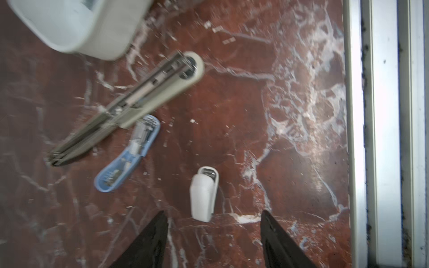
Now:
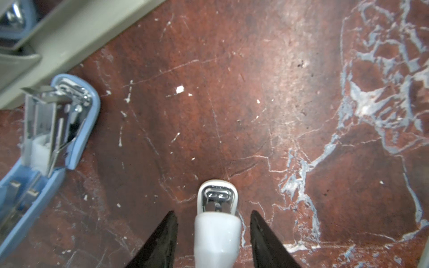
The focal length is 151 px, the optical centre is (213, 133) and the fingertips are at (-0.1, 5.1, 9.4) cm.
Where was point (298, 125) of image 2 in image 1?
[247, 138]
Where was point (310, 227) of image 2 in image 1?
[263, 203]
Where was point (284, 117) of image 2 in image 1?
[240, 134]
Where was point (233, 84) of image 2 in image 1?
[215, 119]
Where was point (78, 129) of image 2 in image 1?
[149, 137]
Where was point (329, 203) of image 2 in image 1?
[272, 186]
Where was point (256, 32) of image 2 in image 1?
[224, 97]
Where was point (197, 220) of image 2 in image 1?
[193, 177]
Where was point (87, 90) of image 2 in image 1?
[155, 120]
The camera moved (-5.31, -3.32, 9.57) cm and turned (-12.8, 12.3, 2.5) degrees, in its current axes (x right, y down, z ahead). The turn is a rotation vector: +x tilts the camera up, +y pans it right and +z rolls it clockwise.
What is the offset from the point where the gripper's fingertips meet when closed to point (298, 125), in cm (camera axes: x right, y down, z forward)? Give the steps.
Match in image 1: (247, 138)
Lens distortion: small
Without the rotation = (247, 138) rotated by (12.8, -12.3, -2.5) degrees = (214, 103)
Shift in x = 214 - 298 = -84 px
Pixels from centre = 214 - 213 = 1 px
Depth = (focal length * move right - pixels from centre * move ahead) / shift = (151 * (-5.31) - 1 * 9.57) / (-84) = (-801.81 - 9.57) / (-84) = -811.38 / (-84) = 9.7 cm
Right of the camera = (x - centre x) * depth / focal length = (298 - 213) * 9.7 / 151 = 5.5 cm
Down from the camera = (y - centre y) * depth / focal length = (125 - 133) * 9.7 / 151 = -0.5 cm
Offset = (right, down, depth) - fingertips = (5.5, -0.5, 9.7) - (-0.1, 5.1, 9.4) = (5.6, -5.6, 0.3) cm
Between the fingers? no
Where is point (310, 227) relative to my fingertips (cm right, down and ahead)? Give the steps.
Match in image 1: (263, 203)
Lens distortion: small
Without the rotation = (263, 203) rotated by (12.8, -12.3, -2.5) degrees = (229, 162)
Shift in x = 229 - 310 = -81 px
Pixels from centre = 229 - 213 = 16 px
Depth = (focal length * move right - pixels from centre * move ahead) / shift = (151 * (-5.31) - 16 * 9.57) / (-81) = (-801.81 - 153.12) / (-81) = -954.93 / (-81) = 11.8 cm
Right of the camera ≈ 7.6 cm
Down from the camera ≈ 6.9 cm
Offset = (right, down, depth) - fingertips = (7.6, 6.9, 11.8) - (-0.1, 5.1, 9.4) = (7.7, 1.8, 2.4) cm
Between the fingers? no
